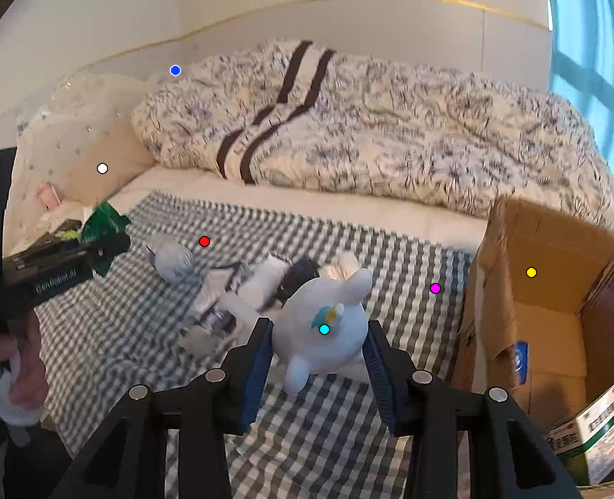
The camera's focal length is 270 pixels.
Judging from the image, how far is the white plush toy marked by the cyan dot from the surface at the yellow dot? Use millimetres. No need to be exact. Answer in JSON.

{"answer_mm": 306}

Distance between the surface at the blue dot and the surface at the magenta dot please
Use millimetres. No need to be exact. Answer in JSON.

{"answer_mm": 1839}

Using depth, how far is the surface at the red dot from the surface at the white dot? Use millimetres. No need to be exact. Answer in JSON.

{"answer_mm": 670}

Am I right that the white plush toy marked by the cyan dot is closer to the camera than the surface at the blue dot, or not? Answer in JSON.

{"answer": true}

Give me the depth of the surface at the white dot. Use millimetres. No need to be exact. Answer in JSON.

{"answer_mm": 714}

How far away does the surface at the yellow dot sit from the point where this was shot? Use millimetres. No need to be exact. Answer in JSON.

{"answer_mm": 238}

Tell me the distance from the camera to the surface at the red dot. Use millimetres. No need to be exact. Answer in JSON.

{"answer_mm": 462}

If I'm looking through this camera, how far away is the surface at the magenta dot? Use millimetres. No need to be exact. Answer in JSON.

{"answer_mm": 322}

